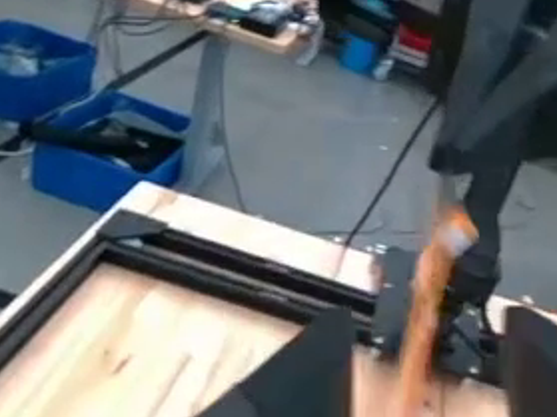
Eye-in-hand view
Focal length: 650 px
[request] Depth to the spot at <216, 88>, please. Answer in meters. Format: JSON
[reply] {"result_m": 2.251}
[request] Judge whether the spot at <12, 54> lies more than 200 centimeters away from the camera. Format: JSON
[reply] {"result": true}
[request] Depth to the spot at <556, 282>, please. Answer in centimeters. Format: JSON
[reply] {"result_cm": 261.3}
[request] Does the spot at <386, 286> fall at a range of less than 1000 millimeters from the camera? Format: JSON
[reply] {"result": true}
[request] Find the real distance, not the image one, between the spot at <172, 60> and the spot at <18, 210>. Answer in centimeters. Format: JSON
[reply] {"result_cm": 169.9}
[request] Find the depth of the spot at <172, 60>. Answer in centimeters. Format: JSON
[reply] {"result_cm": 369.4}
